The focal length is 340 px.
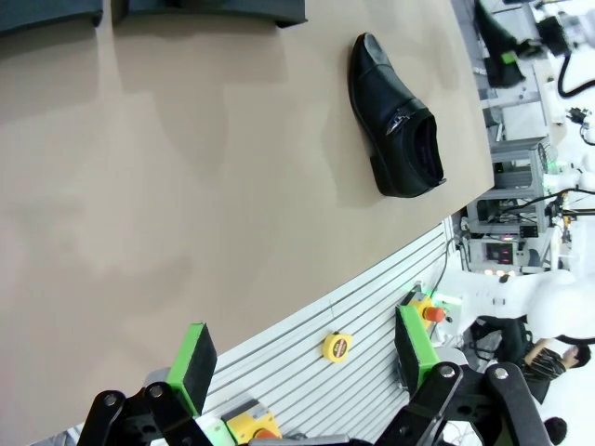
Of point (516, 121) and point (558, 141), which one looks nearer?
point (558, 141)

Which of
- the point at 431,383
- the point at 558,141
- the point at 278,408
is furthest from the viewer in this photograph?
the point at 558,141

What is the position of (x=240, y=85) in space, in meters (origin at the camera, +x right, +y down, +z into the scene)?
(-0.071, -0.170, 0.373)

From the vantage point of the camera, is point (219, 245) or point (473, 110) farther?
point (473, 110)

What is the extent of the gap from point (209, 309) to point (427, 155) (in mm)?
379

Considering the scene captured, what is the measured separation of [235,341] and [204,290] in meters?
0.074

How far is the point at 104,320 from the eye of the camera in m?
0.284

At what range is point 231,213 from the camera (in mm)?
372

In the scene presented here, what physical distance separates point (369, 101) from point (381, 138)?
5.9 centimetres

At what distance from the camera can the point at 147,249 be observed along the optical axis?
313 millimetres

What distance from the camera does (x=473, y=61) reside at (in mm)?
3232

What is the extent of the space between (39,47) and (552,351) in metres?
3.612

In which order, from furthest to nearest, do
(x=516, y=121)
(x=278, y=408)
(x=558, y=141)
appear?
(x=516, y=121), (x=558, y=141), (x=278, y=408)

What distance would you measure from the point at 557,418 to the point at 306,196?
7.968ft

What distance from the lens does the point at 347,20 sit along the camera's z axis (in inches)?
19.09

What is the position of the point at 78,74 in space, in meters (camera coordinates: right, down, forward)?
(-0.219, -0.152, 0.257)

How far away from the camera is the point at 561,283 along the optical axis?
2.045 feet

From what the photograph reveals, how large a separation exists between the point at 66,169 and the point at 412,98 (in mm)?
454

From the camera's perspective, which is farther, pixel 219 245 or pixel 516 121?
pixel 516 121

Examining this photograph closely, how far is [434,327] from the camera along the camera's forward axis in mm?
875

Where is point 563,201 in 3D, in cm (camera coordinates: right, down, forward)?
(247.8, -26.1, 248.2)

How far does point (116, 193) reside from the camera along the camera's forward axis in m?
0.293

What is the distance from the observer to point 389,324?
77.8cm
